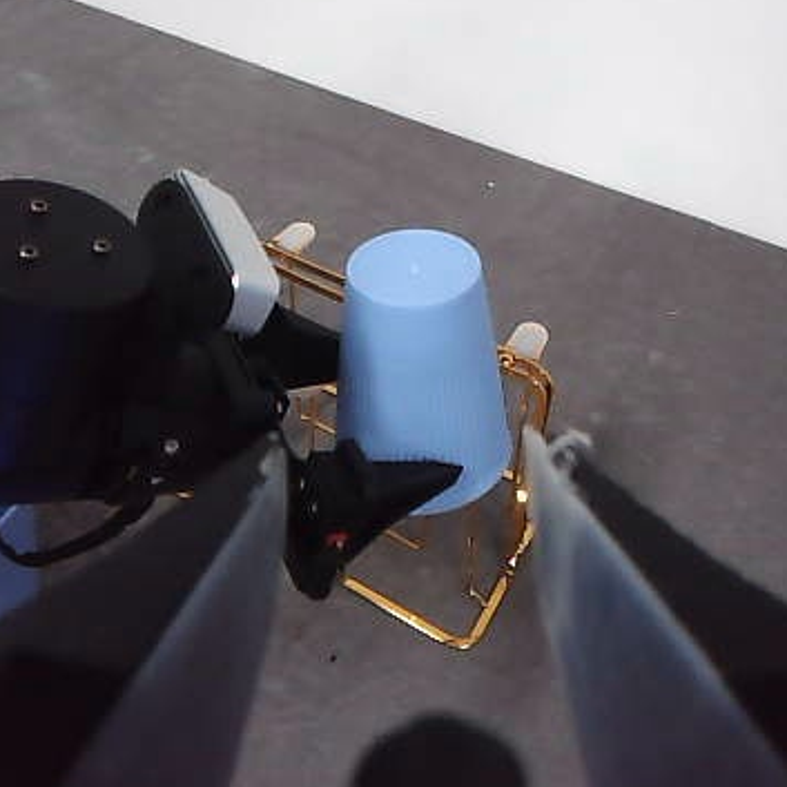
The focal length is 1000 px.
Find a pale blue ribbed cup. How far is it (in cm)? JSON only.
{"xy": [420, 380], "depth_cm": 34.4}
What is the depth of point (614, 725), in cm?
9.8
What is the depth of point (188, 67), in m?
1.022
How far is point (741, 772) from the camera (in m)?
0.073
